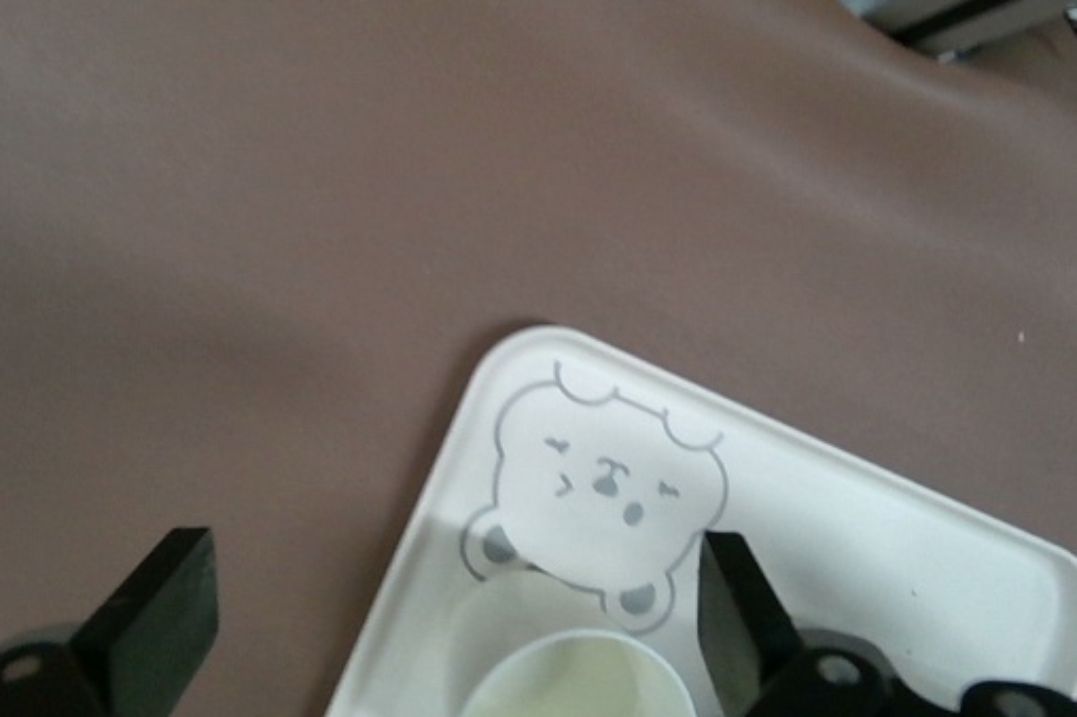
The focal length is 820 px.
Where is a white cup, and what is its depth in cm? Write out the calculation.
Location: (552, 686)
Opposite edges: (454, 669), (673, 669)
Apparent size = 673 − 454 = 219 px
Real size ≈ 8.0 cm
Depth = focal length × real size / apparent size = 820 × 8.0 / 219 = 30.0 cm
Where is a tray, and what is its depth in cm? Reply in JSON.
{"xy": [584, 467], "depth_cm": 32.5}
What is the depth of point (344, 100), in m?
0.315
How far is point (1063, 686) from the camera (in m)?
0.365
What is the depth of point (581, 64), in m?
0.335
